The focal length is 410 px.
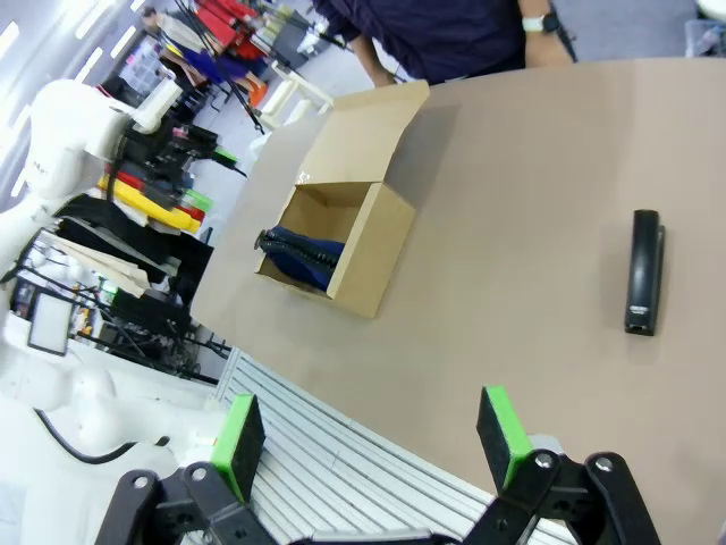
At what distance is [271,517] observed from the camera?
0.764 metres

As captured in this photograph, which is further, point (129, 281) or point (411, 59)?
point (129, 281)

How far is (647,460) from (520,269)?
0.860 feet

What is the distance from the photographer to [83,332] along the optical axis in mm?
2796

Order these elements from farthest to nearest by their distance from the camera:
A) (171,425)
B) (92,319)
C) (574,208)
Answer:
(92,319), (171,425), (574,208)

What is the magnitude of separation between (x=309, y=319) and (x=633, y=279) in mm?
513

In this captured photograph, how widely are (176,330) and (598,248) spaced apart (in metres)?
3.194

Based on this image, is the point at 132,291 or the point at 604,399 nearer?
the point at 604,399

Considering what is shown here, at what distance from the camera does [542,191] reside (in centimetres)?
47.8

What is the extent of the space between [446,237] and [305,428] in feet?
1.610

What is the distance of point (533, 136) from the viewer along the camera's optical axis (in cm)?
51.6

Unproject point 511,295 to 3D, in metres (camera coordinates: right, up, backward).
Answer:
(0.173, -0.018, -0.462)

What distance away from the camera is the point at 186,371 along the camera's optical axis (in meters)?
2.902

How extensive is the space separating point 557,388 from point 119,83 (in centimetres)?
228.0

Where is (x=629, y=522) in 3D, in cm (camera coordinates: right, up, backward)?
(6.0, -5.4, -6.7)

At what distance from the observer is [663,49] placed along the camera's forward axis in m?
1.234

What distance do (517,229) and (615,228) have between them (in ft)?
0.413

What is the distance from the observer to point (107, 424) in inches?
28.32

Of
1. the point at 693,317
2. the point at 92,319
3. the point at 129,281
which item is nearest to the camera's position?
the point at 693,317

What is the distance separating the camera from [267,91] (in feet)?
13.488

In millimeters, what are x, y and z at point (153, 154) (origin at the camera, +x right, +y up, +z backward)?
(-282, 168, -484)

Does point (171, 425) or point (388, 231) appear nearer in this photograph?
point (388, 231)

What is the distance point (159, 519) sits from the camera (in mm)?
83
